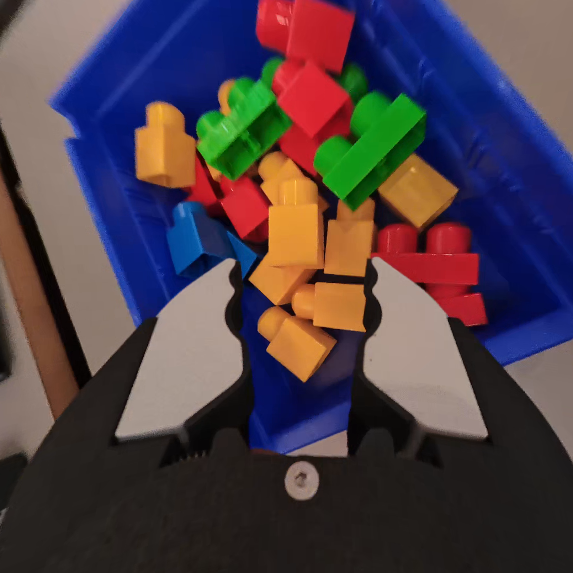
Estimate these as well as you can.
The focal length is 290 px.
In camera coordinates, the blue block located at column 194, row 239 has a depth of 206 millimetres.
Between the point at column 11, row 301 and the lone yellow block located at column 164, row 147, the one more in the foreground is the lone yellow block located at column 164, row 147.
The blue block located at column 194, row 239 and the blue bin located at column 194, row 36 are 145 millimetres apart.
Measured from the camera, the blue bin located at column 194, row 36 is 206 millimetres away.
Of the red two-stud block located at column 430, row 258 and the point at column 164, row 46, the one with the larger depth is the point at column 164, row 46.
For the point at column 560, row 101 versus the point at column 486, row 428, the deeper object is the point at column 560, row 101.
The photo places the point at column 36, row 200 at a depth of 396 millimetres.
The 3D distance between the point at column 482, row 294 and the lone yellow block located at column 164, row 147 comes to 252 millimetres.
